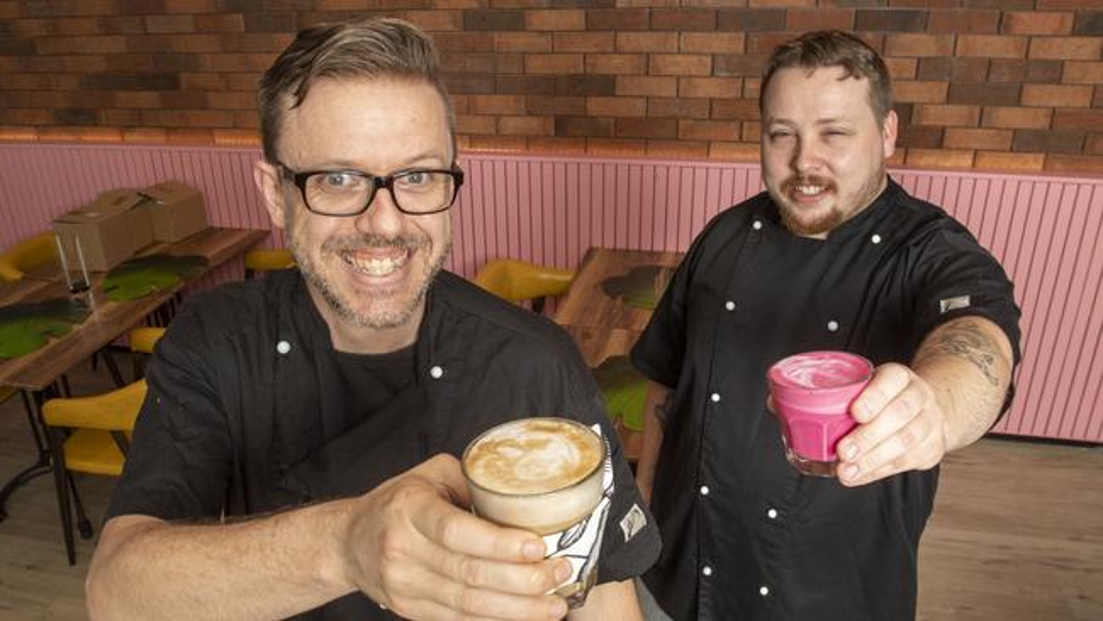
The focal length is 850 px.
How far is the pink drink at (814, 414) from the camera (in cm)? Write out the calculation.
Endpoints: (820, 351), (821, 476)
Actual size: about 17.5 cm
Size in pixels = sqrt((821 - 820)^2 + (476 - 351)^2) = 125 px
Distance = focal length * actual size / size in pixels = 850 * 17.5 / 125 = 119.0 cm
